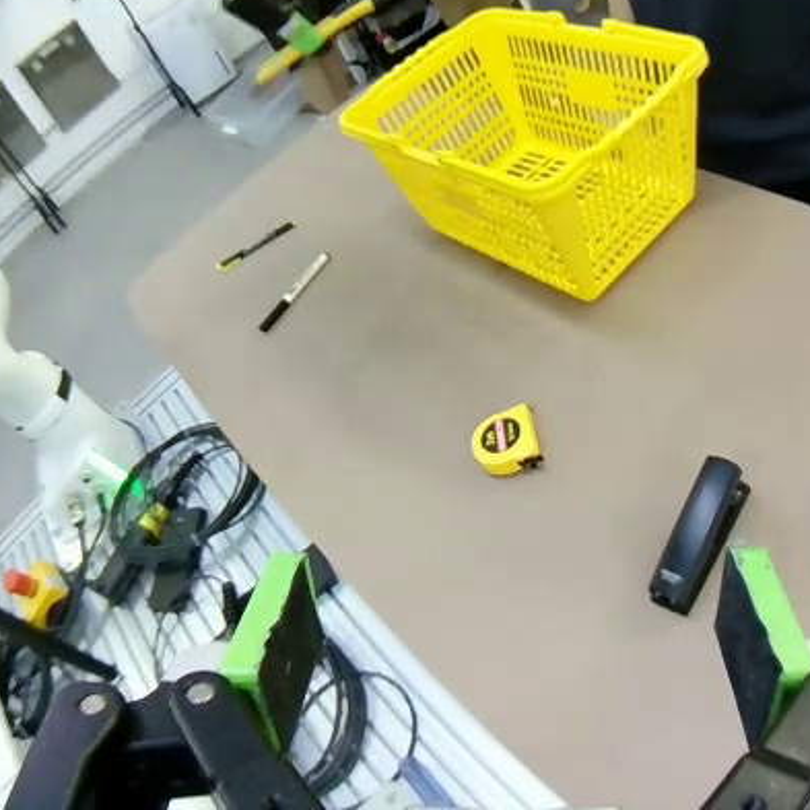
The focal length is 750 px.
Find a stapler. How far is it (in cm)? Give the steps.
Location: (695, 534)
Opposite edges: (666, 609), (733, 462)
Size in pixels = √((733 − 666)² + (609 − 462)²) = 162 px
True size ≈ 11.9 cm
Distance = focal length × true size / size in pixels = 750 × 11.9 / 162 = 55.1 cm
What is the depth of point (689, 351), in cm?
68.8
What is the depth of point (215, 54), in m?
3.86
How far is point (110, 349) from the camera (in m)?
2.64
